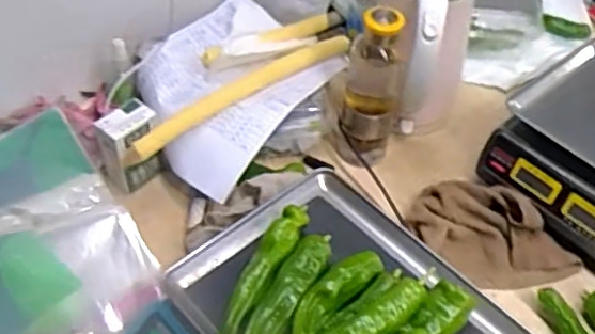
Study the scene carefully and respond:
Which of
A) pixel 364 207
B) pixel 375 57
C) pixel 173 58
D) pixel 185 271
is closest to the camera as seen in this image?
pixel 185 271

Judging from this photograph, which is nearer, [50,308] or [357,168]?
[50,308]

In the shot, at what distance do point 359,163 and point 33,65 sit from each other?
0.495 meters

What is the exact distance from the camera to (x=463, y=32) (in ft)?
2.889

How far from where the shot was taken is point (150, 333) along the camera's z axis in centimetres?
64.3

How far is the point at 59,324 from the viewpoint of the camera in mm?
706

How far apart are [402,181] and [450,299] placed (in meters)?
0.382

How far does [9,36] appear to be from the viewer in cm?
90.3

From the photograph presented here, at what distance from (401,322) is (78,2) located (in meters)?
0.630

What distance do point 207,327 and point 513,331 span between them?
29.9cm

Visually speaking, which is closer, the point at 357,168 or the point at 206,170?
the point at 206,170

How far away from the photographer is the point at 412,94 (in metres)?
0.842

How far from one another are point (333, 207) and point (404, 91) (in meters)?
0.206

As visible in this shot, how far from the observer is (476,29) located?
107.7 cm

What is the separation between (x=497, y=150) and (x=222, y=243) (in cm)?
39.5

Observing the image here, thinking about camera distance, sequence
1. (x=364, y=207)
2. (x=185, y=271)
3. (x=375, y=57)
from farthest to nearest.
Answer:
(x=375, y=57) → (x=364, y=207) → (x=185, y=271)

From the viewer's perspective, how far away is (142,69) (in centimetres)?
85.7

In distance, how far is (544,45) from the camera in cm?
103.9

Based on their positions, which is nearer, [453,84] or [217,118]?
[217,118]

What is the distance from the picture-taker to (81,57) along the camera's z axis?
0.956m

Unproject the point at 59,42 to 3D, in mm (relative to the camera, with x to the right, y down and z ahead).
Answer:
(-339, -178, 932)

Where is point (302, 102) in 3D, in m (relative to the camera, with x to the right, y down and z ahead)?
(0.008, -0.086, 0.861)

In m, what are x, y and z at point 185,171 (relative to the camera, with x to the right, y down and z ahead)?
(-0.145, 0.006, 0.831)
